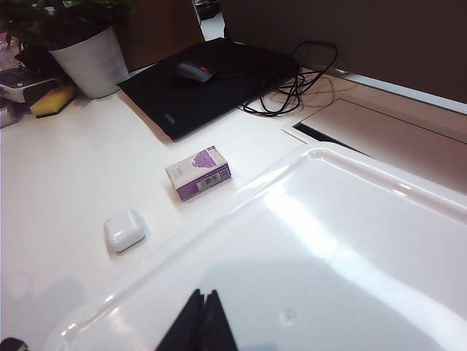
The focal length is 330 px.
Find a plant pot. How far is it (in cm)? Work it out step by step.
Location: (93, 61)
Edges: (82, 42), (103, 96)
Size in the image = sqrt((103 - 82)^2 + (96 - 42)^2) = 58 px
Real size: about 13.3 cm
Depth = focal length * real size / size in the image = 330 * 13.3 / 58 = 75.7 cm
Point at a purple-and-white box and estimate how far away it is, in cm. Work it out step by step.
Location: (201, 171)
Edges: (172, 185), (224, 159)
Size in the image = sqrt((224 - 172)^2 + (185 - 159)^2) = 58 px
Real size: about 7.4 cm
Depth = focal length * real size / size in the image = 330 * 7.4 / 58 = 42.1 cm
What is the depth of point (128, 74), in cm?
86.4
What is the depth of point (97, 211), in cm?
47.0
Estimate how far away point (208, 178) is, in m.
0.430
